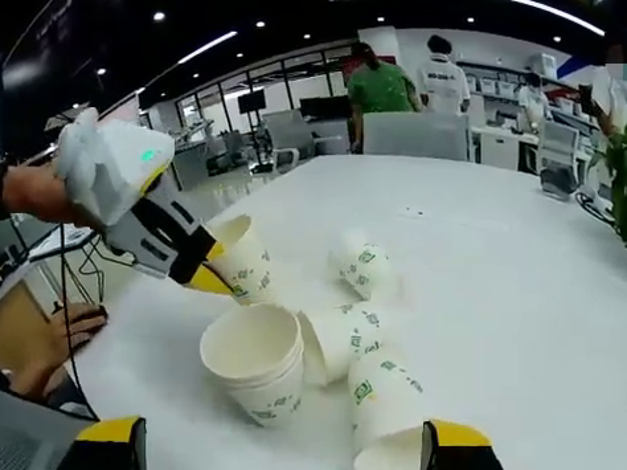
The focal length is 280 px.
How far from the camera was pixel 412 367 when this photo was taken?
0.24 metres

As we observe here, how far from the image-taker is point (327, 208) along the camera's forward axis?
0.64 metres

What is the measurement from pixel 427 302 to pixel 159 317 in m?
0.39

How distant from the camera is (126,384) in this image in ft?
0.81

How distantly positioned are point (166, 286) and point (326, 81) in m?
4.79

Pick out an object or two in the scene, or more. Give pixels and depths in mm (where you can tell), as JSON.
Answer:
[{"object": "white bench", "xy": [520, 293], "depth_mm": 306}, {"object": "paper cup", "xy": [244, 261], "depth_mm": 249}, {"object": "upright cup", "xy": [255, 362]}]

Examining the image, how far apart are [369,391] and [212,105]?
576.6 centimetres

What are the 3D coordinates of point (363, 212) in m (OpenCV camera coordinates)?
(0.107, -0.050, 0.593)

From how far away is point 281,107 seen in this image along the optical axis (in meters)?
4.67

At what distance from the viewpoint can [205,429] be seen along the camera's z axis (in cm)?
19.9

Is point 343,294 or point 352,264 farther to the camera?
point 343,294

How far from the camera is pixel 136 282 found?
1.551 feet

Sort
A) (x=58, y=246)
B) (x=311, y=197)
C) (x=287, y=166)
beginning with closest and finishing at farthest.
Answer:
(x=58, y=246), (x=311, y=197), (x=287, y=166)

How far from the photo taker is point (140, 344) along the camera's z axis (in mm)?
311

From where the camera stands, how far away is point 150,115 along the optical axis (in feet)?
15.14

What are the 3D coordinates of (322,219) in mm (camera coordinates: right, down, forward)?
(18, -34, 591)

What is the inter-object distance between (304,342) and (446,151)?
39.57 inches

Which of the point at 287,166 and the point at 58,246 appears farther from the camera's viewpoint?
the point at 287,166
